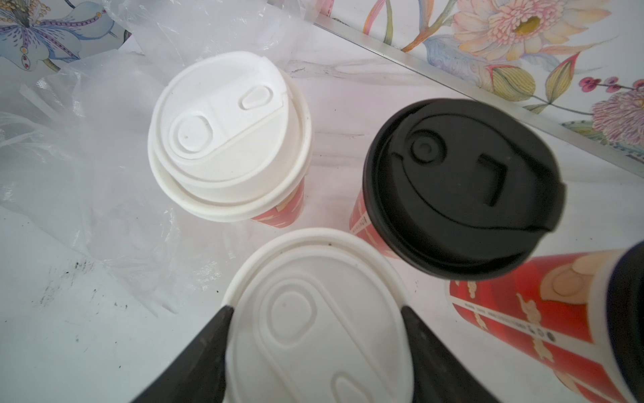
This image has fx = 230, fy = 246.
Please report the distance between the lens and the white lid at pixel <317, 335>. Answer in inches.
3.3 inches
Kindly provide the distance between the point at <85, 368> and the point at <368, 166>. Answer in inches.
13.9 inches
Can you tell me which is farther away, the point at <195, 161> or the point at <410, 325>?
the point at <195, 161>
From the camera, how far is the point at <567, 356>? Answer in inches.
4.9 inches
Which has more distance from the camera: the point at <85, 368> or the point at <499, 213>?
the point at <85, 368>
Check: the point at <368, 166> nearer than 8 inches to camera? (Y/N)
Y
